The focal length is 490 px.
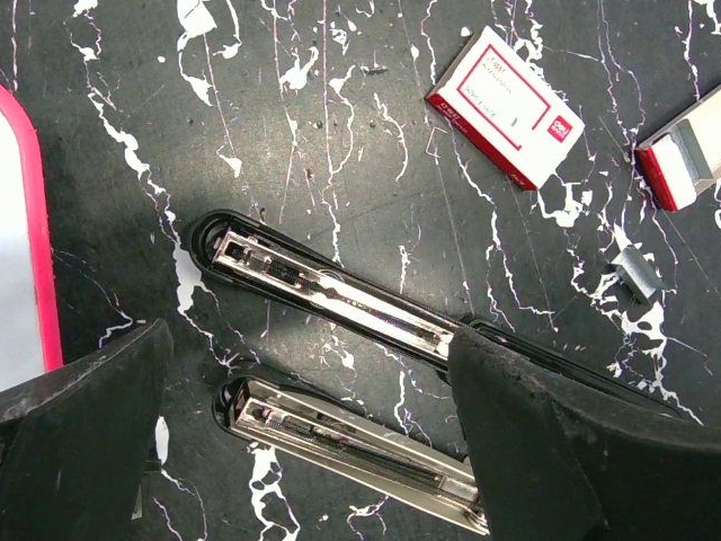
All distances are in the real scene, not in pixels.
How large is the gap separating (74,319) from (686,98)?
0.320 metres

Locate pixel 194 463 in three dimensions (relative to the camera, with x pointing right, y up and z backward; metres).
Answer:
(-0.077, -0.090, -0.218)

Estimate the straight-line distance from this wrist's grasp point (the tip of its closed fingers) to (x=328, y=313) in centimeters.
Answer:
5.9

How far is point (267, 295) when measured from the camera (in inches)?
8.18

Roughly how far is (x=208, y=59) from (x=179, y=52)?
0.012 m

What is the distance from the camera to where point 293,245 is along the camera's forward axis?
0.214 m

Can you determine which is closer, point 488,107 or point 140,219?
point 140,219

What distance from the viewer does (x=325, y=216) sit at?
0.222 m

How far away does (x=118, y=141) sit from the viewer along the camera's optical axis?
19.2cm

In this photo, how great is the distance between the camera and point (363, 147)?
0.731ft

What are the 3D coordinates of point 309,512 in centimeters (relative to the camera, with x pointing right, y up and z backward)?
(-2.6, -12.0, -23.8)

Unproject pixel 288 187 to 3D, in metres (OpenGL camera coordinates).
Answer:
(-0.032, 0.037, -0.215)

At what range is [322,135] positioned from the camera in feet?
0.711

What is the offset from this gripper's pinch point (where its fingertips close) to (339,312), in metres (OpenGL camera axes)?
(0.008, 0.001, -0.056)

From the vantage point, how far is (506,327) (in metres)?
0.256

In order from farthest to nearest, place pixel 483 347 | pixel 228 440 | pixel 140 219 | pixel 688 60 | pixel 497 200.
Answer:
pixel 688 60 > pixel 497 200 > pixel 228 440 > pixel 140 219 > pixel 483 347

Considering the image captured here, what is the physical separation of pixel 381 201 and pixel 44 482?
17.8 cm

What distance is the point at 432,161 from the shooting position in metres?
0.233

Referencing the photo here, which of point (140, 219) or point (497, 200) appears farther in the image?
point (497, 200)

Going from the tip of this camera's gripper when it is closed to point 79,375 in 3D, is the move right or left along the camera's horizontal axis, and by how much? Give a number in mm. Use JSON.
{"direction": "left", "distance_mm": 40}

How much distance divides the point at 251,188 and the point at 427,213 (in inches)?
3.29

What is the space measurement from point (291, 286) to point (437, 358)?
3.07 inches

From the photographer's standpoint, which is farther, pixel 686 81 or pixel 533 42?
pixel 686 81

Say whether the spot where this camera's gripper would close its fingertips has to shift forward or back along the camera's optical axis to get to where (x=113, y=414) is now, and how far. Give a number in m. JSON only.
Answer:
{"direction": "back", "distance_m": 0.045}

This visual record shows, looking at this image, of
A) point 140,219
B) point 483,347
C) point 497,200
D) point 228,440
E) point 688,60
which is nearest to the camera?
point 483,347

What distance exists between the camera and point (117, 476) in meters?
0.105

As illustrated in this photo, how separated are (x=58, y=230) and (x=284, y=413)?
12.0cm
